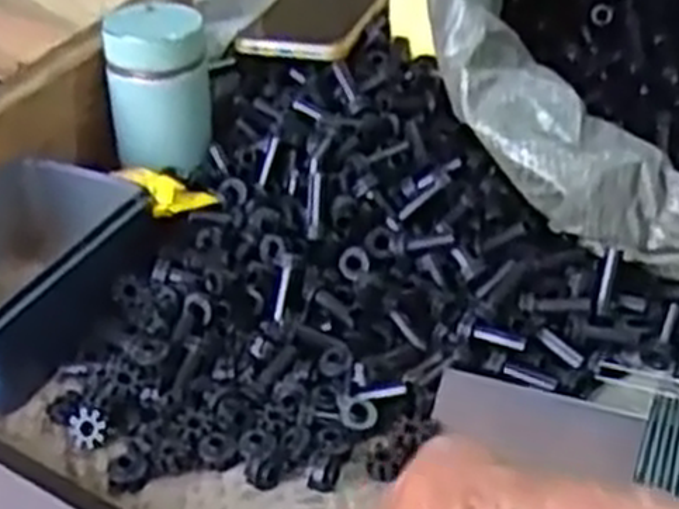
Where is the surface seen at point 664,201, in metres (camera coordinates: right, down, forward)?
(0.183, -0.030, 0.608)

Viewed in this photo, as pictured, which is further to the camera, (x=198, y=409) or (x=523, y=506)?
(x=198, y=409)

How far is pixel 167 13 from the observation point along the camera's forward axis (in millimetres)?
733

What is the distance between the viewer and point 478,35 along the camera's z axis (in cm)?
62.7

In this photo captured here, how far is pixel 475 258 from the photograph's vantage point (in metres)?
0.609

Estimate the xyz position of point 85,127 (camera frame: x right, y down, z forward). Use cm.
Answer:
(-17.0, -8.5, 73.4)

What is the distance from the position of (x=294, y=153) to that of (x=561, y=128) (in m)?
0.172

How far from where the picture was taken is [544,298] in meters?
0.595

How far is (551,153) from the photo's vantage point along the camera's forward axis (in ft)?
1.992

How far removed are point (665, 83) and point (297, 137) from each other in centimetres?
26.0

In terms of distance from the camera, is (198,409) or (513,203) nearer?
(198,409)

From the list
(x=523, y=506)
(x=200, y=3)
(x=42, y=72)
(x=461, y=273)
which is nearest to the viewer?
(x=523, y=506)

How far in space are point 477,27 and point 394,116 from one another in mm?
85

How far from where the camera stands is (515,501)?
22.0 cm

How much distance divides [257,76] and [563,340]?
30.5cm

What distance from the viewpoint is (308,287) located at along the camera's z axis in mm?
612

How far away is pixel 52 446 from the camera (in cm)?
55.7

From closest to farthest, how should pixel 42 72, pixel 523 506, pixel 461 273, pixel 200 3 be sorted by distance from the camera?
pixel 523 506 < pixel 461 273 < pixel 42 72 < pixel 200 3

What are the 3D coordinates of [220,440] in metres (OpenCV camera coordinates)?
(-0.059, 0.093, 0.541)

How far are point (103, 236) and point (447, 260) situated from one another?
0.195 metres

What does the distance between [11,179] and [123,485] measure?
23.9 cm

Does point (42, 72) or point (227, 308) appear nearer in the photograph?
point (227, 308)

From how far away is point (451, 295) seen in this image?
0.597 metres
